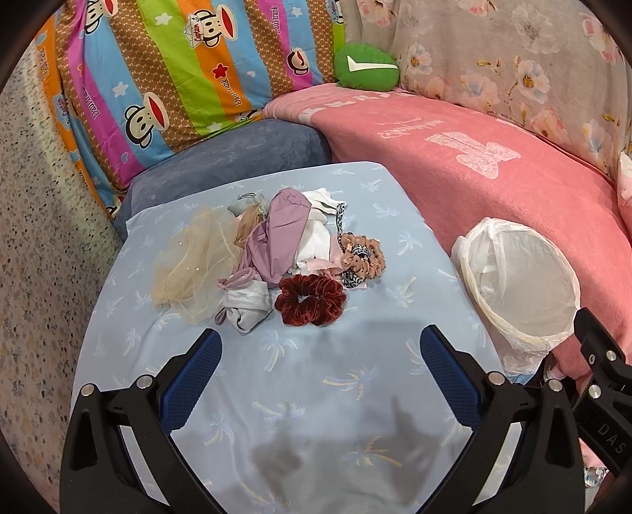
[request] How wide is the dark red scrunchie, for grasping purposes? I need it in inches. Digits only.
[reply] 2.3
[request] Which is nearer in depth, the pink blanket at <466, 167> or the dark red scrunchie?
[reply] dark red scrunchie
[request] Estimate the physical length of the dark red scrunchie from the picture. I need it in inches. Digits only.
[reply] 3.4
[request] how far is the pink blanket at <466, 167> from the dark red scrunchie at <323, 295> in real life
I need it in inches. Digits only.
[reply] 16.3
